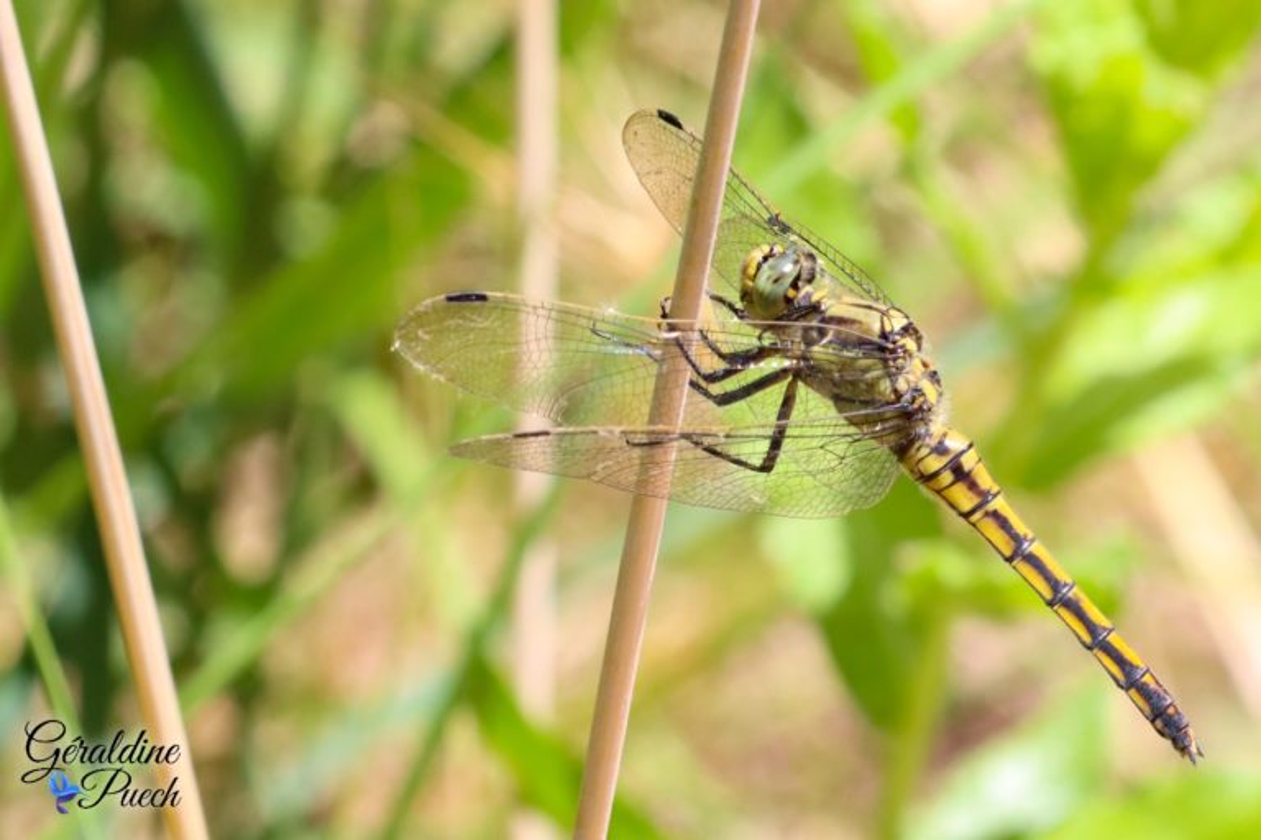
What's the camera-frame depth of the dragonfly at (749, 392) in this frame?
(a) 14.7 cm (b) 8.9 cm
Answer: a
